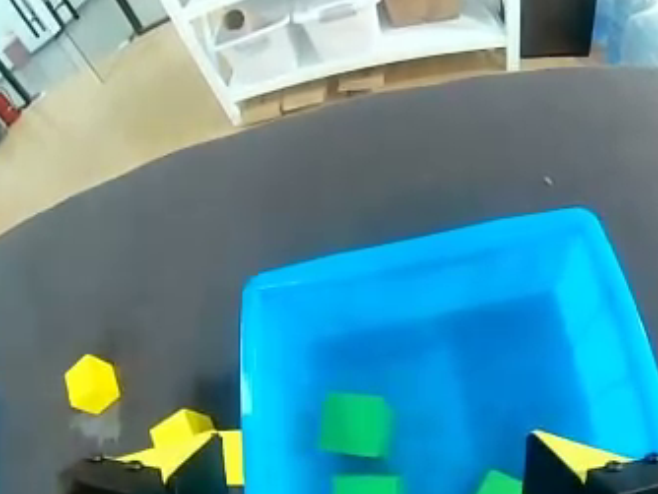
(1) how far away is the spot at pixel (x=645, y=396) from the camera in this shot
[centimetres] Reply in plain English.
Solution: From the lens, the spot at pixel (x=645, y=396) is about 11.8 centimetres away.
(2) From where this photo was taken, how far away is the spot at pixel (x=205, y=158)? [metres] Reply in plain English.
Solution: The spot at pixel (x=205, y=158) sits 0.383 metres from the camera.
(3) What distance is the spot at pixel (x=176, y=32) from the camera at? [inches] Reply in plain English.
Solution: The spot at pixel (x=176, y=32) appears at a camera distance of 103.6 inches.
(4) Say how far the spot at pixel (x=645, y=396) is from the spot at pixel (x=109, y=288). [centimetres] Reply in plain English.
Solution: The Euclidean distance from the spot at pixel (x=645, y=396) to the spot at pixel (x=109, y=288) measures 39.1 centimetres.
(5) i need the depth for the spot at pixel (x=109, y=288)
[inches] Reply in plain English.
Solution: In camera coordinates, the spot at pixel (x=109, y=288) has a depth of 13.4 inches.
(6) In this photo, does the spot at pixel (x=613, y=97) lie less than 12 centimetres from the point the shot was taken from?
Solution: no
